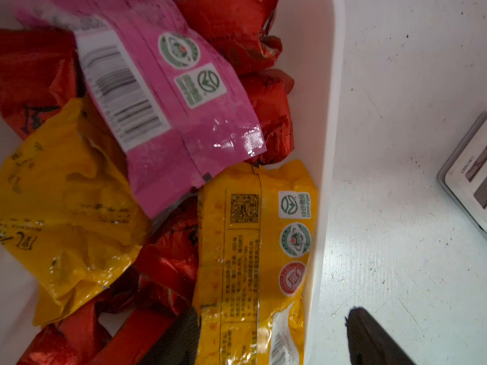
> Would the horizontal pixel coordinate of the centre be larger than that of the red sachet @ (17,65)?
yes
> With respect to the red sachet @ (17,65), does a leftward slide of the gripper in the camera image move it toward it or away from it?
toward it
